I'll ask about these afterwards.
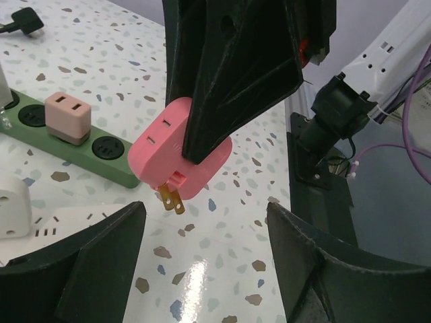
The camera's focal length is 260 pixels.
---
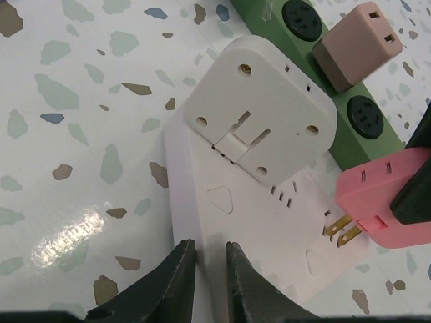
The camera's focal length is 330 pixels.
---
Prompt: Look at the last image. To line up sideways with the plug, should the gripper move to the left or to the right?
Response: right

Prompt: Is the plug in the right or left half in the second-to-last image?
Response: left

